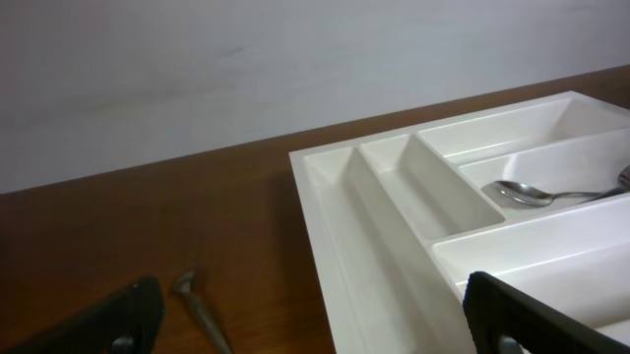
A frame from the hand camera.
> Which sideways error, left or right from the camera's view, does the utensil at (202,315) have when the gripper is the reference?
left
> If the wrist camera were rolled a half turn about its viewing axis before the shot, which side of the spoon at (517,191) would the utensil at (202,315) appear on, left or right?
right
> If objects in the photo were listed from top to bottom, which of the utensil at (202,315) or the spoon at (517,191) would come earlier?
the spoon
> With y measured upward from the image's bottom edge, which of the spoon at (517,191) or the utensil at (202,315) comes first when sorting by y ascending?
the utensil
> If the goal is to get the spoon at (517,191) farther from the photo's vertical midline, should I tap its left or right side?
left
